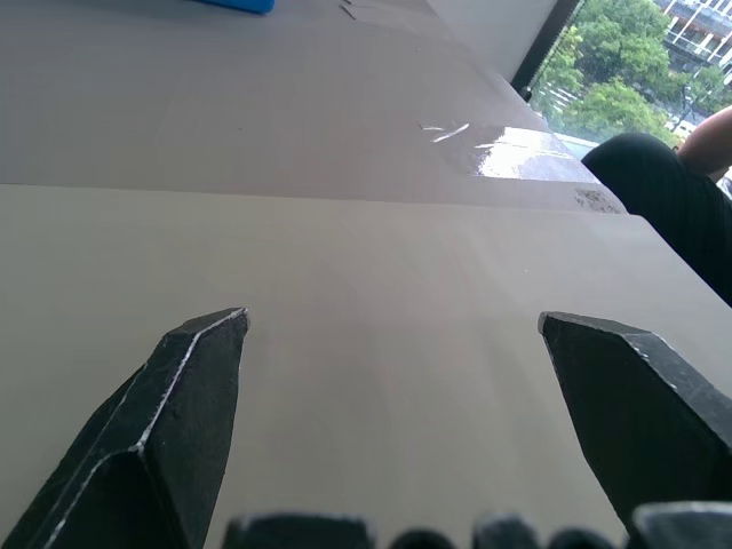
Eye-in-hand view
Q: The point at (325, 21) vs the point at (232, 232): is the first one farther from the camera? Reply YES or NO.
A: YES
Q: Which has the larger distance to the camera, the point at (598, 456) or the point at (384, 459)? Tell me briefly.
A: Looks like the point at (384, 459).
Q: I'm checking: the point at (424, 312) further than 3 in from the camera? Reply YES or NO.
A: YES
